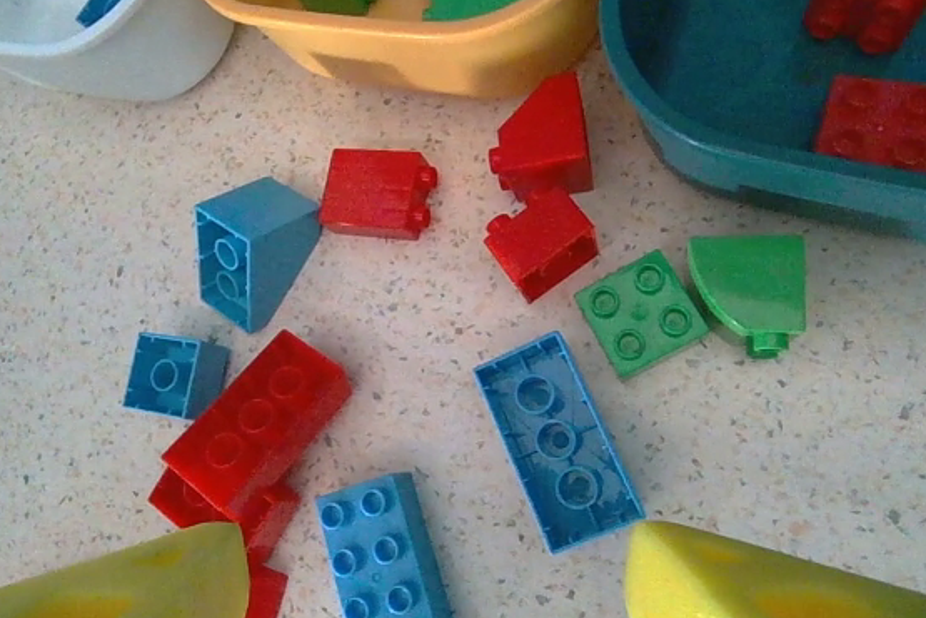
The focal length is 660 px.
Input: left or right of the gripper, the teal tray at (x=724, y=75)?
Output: Right, as far as I can tell.
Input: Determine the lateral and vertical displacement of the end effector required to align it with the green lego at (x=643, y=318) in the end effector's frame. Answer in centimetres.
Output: It's 7 cm right and 2 cm down in the gripper's frame.
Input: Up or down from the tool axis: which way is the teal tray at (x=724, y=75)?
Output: In the gripper's frame, pointing straight at the teal tray at (x=724, y=75) requires the gripper to move up.
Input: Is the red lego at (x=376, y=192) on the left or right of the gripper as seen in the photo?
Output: Pretty sure it's left.
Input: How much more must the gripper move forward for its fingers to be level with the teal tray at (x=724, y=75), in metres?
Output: That'd be 0.18 m.
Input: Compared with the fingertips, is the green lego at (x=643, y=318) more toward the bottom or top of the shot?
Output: The green lego at (x=643, y=318) is nearer the top of the shot than the fingertips.
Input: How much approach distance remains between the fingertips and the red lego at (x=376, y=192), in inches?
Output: 7 in along the approach axis.
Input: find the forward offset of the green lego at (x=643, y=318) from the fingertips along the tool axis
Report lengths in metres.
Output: About 0.12 m.
